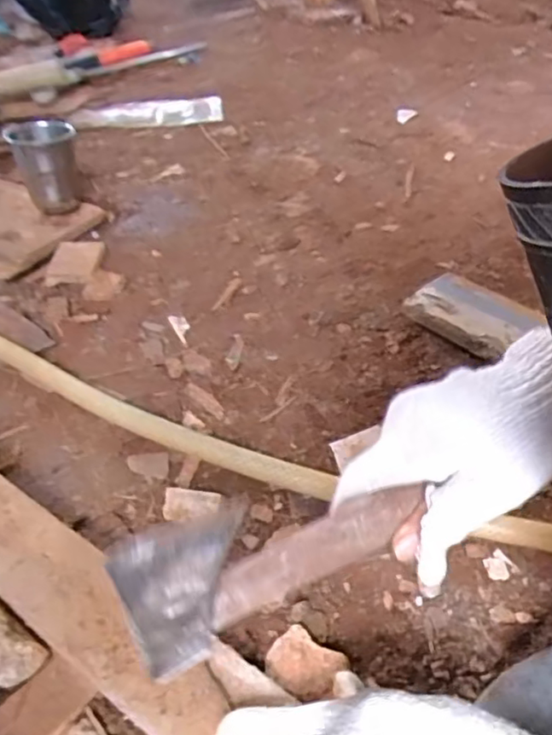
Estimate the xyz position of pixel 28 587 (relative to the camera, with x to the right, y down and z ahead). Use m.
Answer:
(-0.150, 0.135, 0.367)

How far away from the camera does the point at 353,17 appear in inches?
51.35

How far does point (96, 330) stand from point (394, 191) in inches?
16.97

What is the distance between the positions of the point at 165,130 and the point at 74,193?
0.233m

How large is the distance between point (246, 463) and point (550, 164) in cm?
30.2

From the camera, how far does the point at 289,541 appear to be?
0.290 metres

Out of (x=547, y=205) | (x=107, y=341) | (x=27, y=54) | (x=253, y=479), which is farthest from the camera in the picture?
(x=27, y=54)

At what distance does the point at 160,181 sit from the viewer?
83.1 cm

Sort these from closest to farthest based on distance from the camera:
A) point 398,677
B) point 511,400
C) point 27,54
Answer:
1. point 511,400
2. point 398,677
3. point 27,54

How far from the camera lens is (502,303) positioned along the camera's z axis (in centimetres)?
60.8

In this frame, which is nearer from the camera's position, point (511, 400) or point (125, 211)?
point (511, 400)

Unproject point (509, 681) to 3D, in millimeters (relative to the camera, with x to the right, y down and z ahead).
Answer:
(134, 180, 328)

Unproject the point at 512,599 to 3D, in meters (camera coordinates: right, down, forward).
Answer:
(0.164, 0.162, 0.400)

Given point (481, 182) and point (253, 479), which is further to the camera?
point (481, 182)

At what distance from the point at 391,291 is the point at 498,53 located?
32.80 inches

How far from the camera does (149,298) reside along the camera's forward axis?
65.9cm

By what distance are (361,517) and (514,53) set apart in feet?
3.990

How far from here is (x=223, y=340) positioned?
23.68 inches

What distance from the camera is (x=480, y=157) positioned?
0.867 m

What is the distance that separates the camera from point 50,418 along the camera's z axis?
528 mm

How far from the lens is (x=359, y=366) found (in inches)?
22.03

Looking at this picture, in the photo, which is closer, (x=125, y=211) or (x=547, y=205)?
(x=547, y=205)

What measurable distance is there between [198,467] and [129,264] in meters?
0.314
